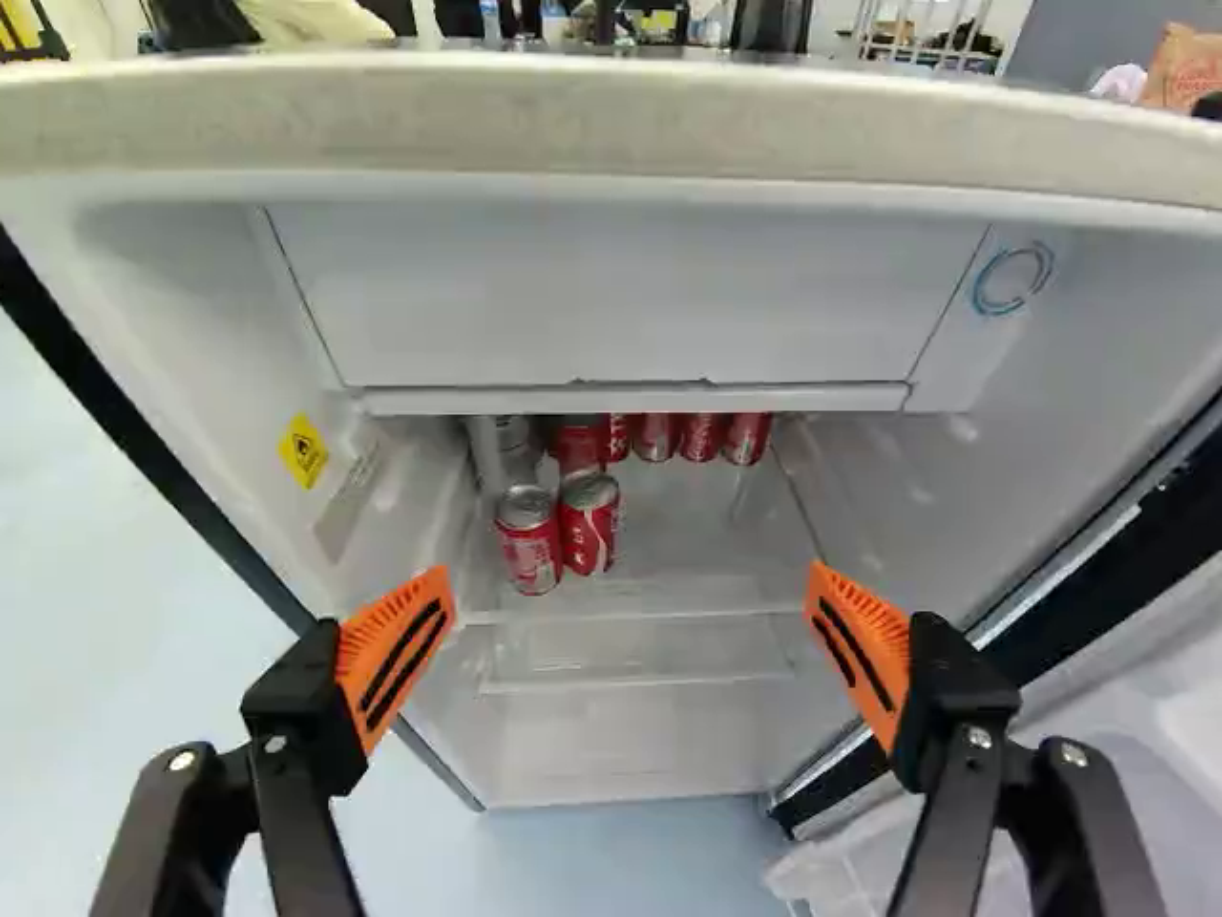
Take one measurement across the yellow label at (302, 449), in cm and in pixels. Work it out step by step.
Real size ≈ 3.1 cm
Opposite edges: (286, 426), (319, 475)
Size in pixels = √((319 − 286)² + (475 − 426)²) = 59 px
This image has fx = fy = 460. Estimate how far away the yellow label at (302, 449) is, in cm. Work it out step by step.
Distance from the camera = focal length × real size ÷ size in pixels = 460 × 3.1 ÷ 59 = 24.2 cm
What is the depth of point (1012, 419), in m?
0.261
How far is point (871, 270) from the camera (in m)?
0.223
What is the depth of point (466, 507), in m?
0.490
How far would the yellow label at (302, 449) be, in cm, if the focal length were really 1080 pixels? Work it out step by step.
Distance from the camera = focal length × real size ÷ size in pixels = 1080 × 3.1 ÷ 59 = 56.7 cm
